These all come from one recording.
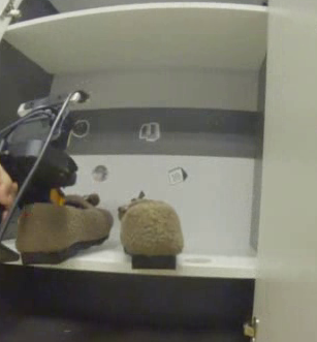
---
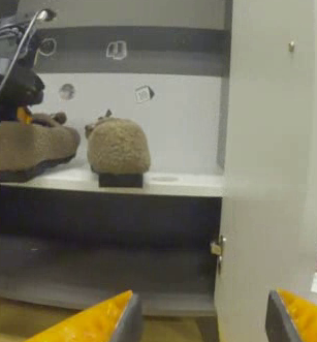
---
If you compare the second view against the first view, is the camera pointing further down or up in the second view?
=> down
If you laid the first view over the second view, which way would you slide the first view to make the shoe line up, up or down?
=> up
